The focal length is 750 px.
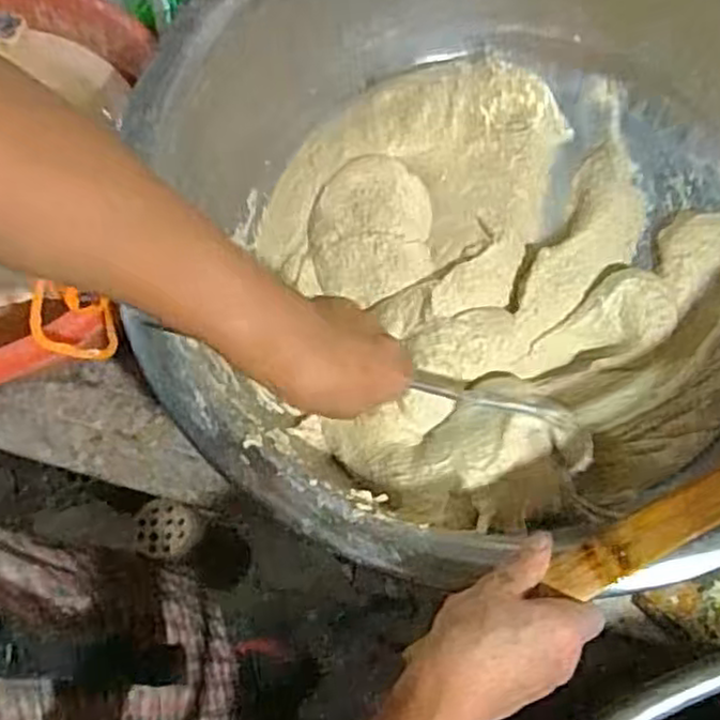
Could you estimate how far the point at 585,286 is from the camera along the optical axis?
672mm

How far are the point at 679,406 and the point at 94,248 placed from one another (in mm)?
472

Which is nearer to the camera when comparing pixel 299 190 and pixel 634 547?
pixel 634 547

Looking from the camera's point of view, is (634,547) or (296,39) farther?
(296,39)

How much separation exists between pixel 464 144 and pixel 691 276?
0.813ft

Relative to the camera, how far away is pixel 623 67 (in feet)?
2.41

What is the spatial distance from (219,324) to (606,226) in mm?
439

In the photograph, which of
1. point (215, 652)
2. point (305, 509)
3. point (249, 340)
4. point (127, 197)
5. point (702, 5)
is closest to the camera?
point (127, 197)

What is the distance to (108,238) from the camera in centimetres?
34.0

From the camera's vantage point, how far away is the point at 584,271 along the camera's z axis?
675 mm

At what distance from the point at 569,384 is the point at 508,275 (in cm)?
11.4

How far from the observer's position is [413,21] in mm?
734

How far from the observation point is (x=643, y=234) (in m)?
0.70

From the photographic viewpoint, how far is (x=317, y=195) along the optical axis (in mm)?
718

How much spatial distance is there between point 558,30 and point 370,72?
0.621 feet

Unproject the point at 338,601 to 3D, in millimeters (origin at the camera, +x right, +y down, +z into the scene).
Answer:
(-30, 406, 1235)

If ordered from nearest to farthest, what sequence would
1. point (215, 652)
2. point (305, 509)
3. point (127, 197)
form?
point (127, 197)
point (305, 509)
point (215, 652)

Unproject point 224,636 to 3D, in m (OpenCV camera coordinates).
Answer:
(-0.146, 0.307, 0.831)

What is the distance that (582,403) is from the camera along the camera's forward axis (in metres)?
0.62

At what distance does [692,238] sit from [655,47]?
19.6cm

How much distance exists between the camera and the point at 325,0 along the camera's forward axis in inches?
28.03

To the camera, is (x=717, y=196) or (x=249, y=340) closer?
(x=249, y=340)

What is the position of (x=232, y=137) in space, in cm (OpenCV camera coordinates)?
(-12.3, -22.1, 78.4)
